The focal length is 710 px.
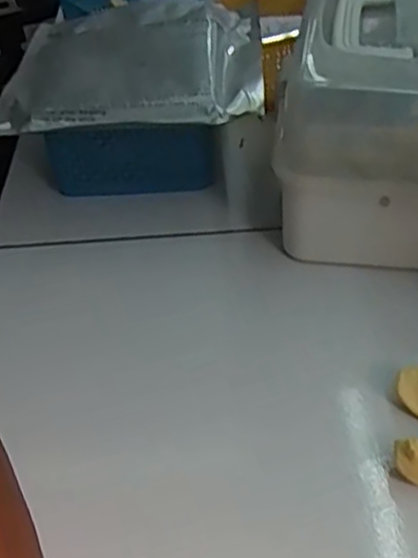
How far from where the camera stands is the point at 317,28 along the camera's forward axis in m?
0.497

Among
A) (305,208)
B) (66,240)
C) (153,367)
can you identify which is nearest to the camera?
(305,208)

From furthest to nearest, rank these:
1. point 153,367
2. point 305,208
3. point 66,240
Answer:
point 153,367 > point 66,240 > point 305,208

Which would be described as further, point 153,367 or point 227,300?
point 153,367

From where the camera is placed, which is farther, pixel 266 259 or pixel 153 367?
pixel 153 367

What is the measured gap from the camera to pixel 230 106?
508 millimetres

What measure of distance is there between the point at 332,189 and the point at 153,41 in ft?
0.733

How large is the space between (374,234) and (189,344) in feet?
0.576

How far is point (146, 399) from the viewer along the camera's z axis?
0.612 meters

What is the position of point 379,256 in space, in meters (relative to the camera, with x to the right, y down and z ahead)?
(0.115, -0.015, 0.479)

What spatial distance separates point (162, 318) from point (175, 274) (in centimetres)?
4.1

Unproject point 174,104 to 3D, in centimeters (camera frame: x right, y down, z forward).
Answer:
(-2.4, -12.4, 50.6)

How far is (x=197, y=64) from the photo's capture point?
0.540 metres

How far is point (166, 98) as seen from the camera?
51.0 cm

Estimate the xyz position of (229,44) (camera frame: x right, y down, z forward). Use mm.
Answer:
(17, -198, 604)

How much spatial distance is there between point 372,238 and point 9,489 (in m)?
0.284

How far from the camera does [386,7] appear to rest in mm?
533

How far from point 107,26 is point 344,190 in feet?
0.948

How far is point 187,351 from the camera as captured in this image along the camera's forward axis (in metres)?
0.565

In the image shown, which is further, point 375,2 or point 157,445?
point 157,445

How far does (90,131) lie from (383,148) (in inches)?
8.16

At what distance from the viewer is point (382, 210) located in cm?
45.5

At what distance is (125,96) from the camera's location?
0.523m
